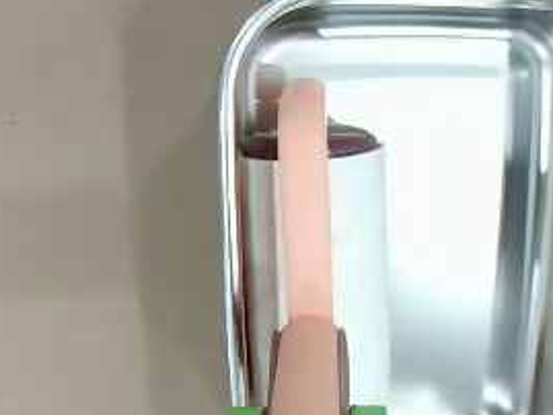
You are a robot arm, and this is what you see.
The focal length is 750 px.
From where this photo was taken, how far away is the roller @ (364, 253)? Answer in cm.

19.8

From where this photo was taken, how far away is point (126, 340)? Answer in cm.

24.9

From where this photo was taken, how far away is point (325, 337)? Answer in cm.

15.6

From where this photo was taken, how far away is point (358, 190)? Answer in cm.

19.6

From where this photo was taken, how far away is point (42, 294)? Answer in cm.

24.2

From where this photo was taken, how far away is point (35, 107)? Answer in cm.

22.8

